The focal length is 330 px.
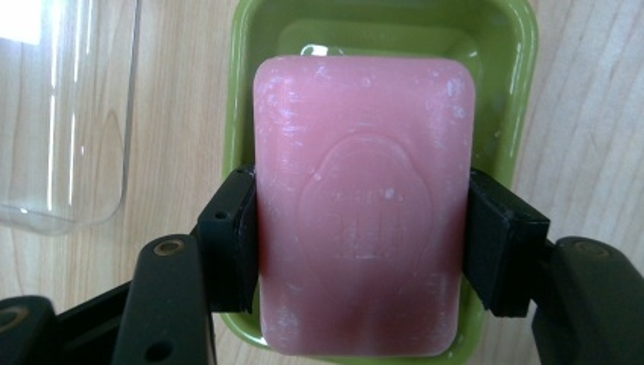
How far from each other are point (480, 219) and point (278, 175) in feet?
0.156

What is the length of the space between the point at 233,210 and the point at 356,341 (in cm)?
4.3

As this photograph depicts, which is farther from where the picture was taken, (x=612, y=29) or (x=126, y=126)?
(x=126, y=126)

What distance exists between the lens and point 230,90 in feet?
0.364

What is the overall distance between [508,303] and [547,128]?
0.282 ft

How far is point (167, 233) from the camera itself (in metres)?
0.162

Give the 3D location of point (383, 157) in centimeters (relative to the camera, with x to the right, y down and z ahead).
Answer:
(1.3, -0.5, 7.1)

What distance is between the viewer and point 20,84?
0.163 meters

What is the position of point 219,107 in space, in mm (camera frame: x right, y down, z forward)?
(-46, -34, 148)

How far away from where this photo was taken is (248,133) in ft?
0.382

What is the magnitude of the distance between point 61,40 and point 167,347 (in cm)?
17.5

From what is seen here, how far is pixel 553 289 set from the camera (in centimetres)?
6.5

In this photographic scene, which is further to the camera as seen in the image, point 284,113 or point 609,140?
point 609,140

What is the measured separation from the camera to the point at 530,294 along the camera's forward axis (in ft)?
0.236

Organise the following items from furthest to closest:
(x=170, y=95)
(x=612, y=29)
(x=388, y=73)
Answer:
(x=170, y=95) → (x=612, y=29) → (x=388, y=73)

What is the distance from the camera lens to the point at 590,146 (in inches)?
4.93

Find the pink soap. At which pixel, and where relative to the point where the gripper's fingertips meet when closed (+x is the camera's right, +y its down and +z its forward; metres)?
(363,206), offset (-0.001, -0.002, -0.041)

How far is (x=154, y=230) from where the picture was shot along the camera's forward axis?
163 mm

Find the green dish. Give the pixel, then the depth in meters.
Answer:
(517, 53), 0.095 meters
